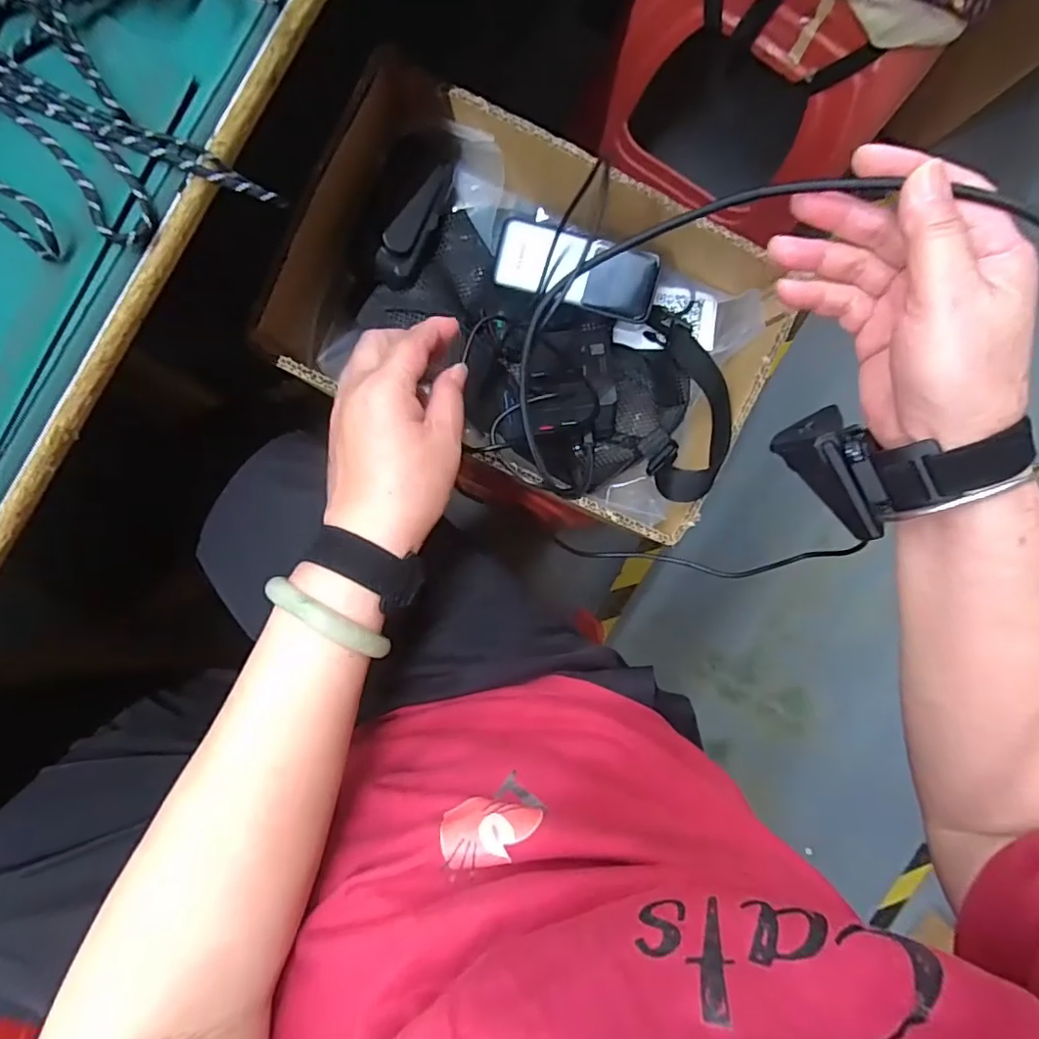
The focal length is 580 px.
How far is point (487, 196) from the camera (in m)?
0.373
